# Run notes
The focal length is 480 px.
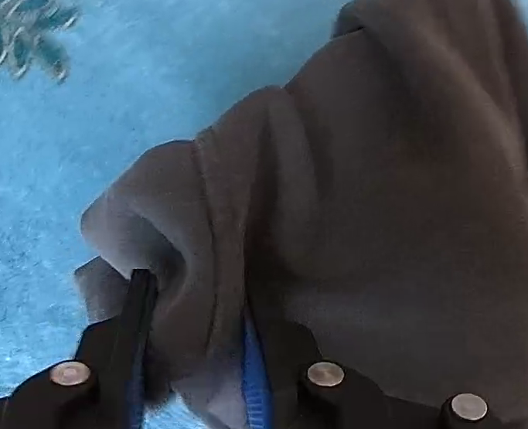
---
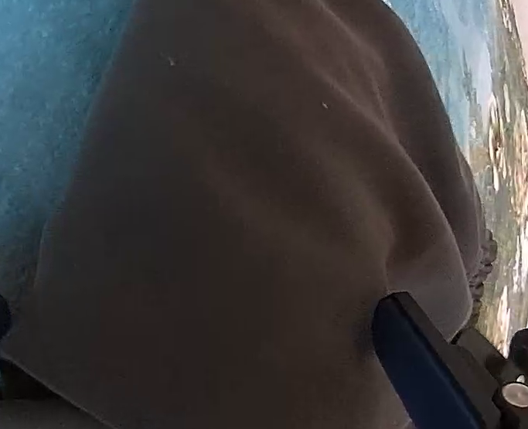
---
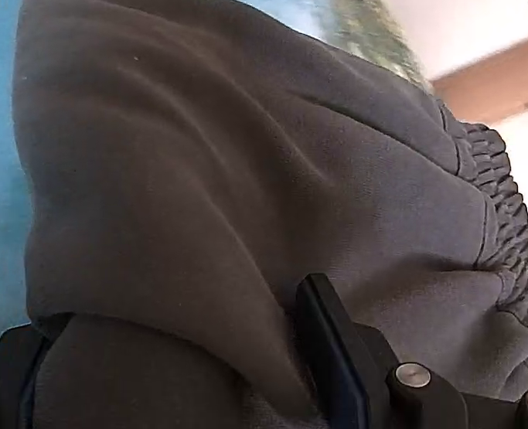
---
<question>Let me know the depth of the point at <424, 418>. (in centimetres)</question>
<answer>7.5</answer>
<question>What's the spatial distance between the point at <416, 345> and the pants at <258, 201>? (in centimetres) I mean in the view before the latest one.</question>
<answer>5.1</answer>
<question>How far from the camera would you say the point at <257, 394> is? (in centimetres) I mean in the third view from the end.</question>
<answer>8.4</answer>
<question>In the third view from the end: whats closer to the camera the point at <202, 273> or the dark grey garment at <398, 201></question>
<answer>point at <202, 273></answer>
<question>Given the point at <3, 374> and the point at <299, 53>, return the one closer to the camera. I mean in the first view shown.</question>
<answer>point at <3, 374></answer>
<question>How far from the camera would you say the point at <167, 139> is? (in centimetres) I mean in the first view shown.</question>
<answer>22.3</answer>
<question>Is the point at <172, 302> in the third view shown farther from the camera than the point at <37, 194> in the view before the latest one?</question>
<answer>Nope</answer>
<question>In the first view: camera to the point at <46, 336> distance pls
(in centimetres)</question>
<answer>18.0</answer>
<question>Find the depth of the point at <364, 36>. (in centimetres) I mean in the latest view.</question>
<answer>108.4</answer>
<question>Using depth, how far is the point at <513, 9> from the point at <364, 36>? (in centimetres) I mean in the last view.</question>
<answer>106.2</answer>
